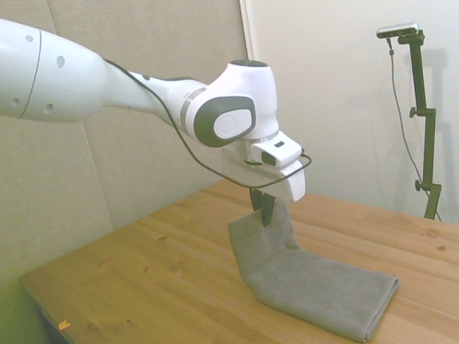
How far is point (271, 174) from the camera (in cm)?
68.4
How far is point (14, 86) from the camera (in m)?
0.392
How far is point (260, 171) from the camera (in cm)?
70.1
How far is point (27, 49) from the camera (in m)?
0.395
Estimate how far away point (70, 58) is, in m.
0.426
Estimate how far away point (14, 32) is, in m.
0.394
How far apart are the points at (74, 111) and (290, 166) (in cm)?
34.9
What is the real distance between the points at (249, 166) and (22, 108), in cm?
39.3
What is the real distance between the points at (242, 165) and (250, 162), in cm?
4.7
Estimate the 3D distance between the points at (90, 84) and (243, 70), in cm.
23.5
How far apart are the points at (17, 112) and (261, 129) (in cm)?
35.1
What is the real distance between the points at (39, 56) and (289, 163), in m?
0.401
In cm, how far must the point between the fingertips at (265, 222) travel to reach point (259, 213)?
2.9
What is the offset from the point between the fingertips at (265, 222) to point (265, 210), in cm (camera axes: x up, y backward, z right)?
3.2, 3.4, 0.2
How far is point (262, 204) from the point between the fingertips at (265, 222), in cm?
5.5
